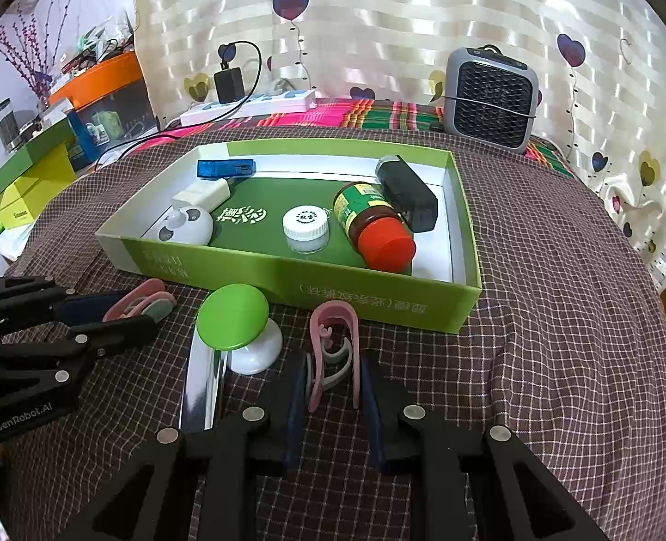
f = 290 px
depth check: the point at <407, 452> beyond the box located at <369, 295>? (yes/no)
no
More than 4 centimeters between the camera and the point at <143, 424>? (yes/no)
yes
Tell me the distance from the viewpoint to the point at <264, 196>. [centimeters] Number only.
22.0
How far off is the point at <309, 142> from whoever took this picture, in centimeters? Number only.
22.3
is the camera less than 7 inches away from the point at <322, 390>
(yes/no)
yes
